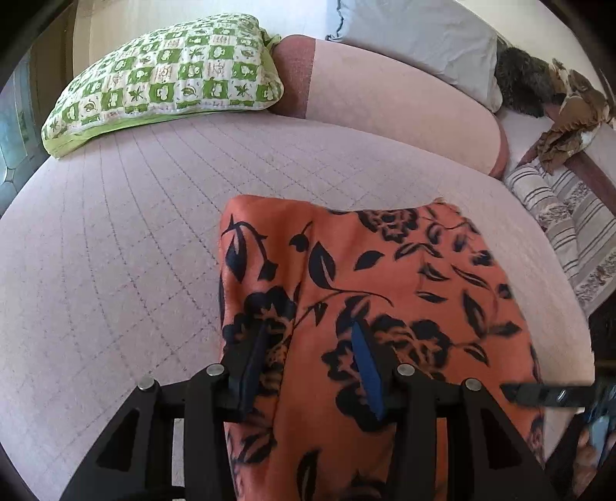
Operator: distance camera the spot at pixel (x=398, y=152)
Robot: About 41.1 centimetres
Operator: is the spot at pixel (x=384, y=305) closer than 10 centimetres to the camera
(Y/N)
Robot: N
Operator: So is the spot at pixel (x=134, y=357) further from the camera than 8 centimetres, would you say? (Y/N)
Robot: Y
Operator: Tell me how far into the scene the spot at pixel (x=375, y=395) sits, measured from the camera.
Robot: About 7.2 centimetres
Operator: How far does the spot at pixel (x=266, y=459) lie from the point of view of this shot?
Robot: About 8.5 centimetres
